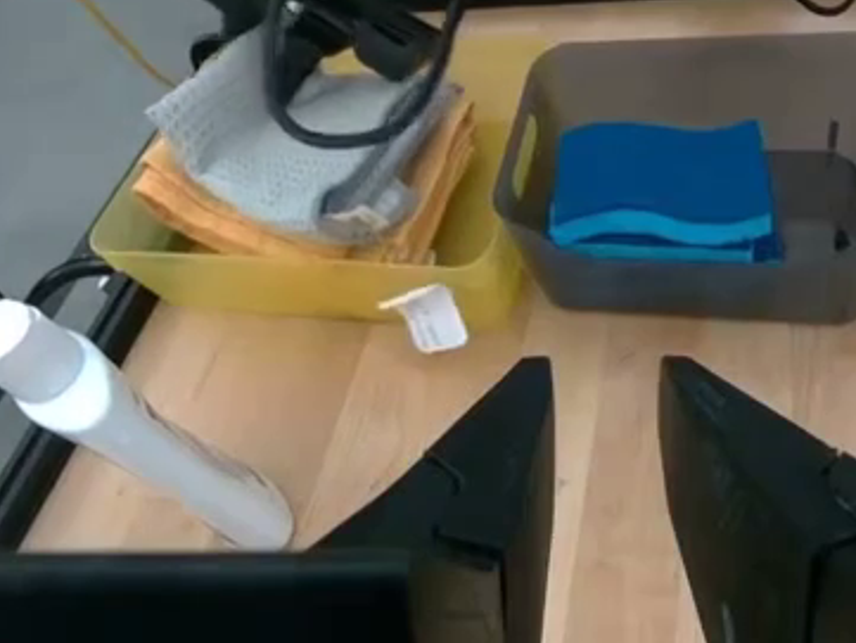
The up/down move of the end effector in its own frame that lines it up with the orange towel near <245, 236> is 3.6 in down.
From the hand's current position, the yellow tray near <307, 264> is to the left.
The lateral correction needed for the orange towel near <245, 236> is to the left.
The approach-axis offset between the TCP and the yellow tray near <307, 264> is 11.4 in.
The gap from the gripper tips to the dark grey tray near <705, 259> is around 10.6 in.
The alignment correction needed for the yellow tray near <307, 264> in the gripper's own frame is 5.1 in left and 3.7 in down.
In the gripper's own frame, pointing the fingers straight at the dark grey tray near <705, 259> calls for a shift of 2.9 in right and 3.0 in down.
